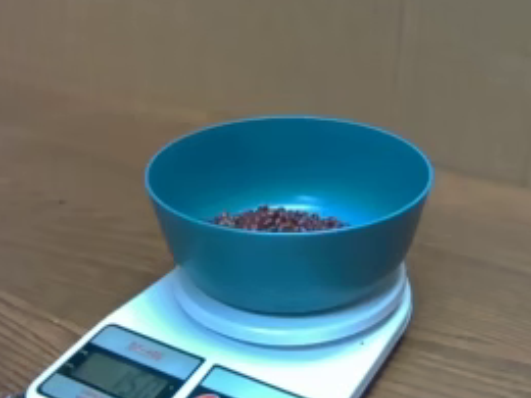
Input: Compare the blue bowl with the white scale: which one is closer to the camera?
Output: The white scale.
Input: will need to grip the blue bowl, how wide is it
Output: 5.3 inches.
Input: Give the 3D distance separating the blue bowl at pixel column 331, row 166 and the white scale at pixel column 203, row 388.
Output: 7.3 inches.
